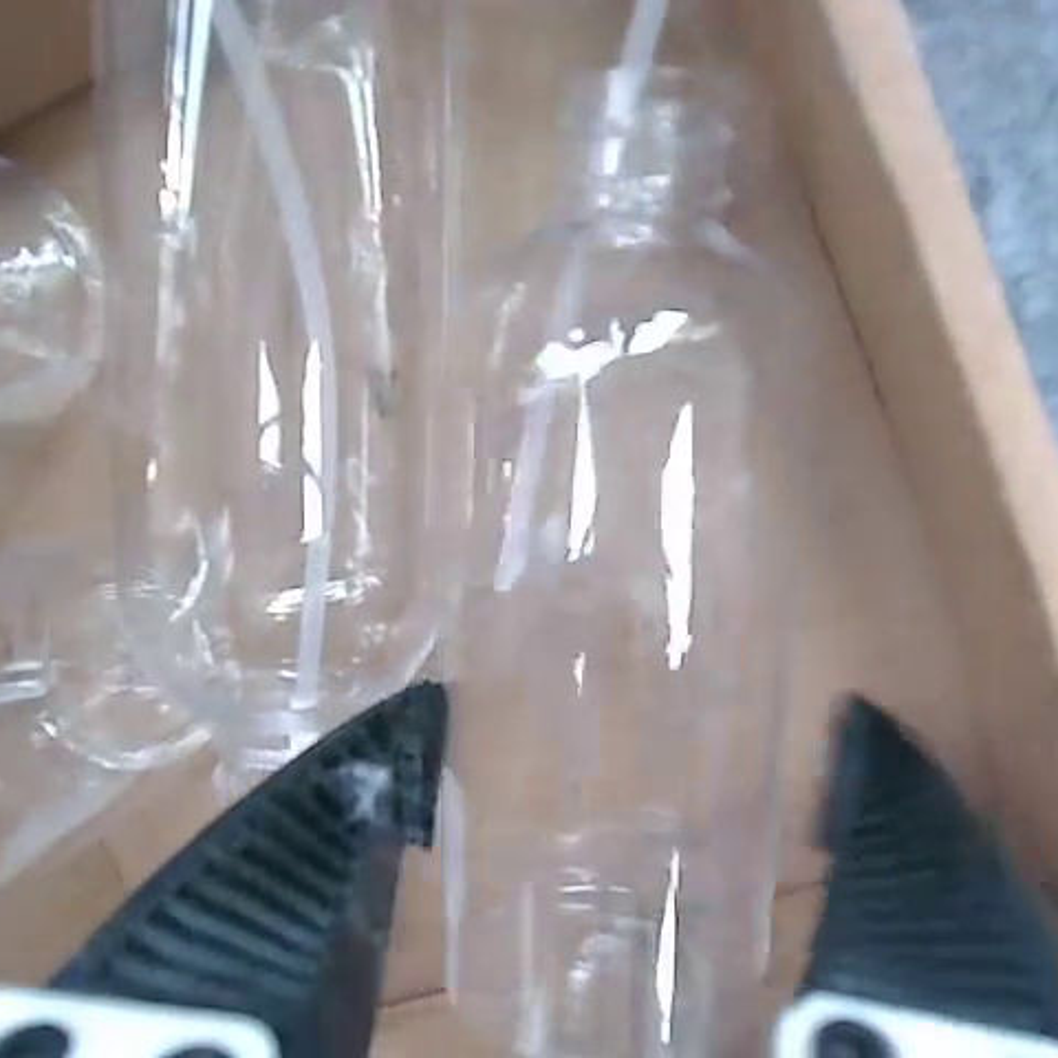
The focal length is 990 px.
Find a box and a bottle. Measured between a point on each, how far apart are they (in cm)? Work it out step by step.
Box: pixel (955, 585), depth: about 12.6 cm
Bottle: pixel (635, 386), depth: about 13.5 cm
Gap in the image plane: about 4.8 cm
Depth gap = 13.5 - 12.6 = 0.9 cm
Distance = sqrt(gap in the image plane^2 + depth gap^2) = sqrt(4.8^2 + 0.9^2) = 4.9 cm
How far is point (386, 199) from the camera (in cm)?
13.8
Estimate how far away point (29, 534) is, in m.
0.159
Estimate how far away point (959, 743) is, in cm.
13.6
